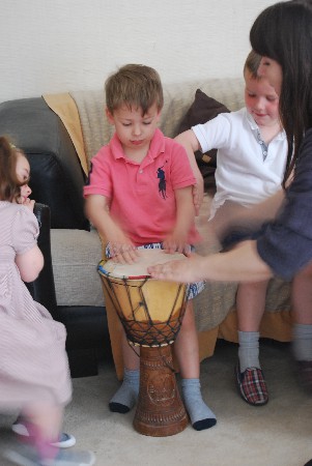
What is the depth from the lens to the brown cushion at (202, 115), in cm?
307.4
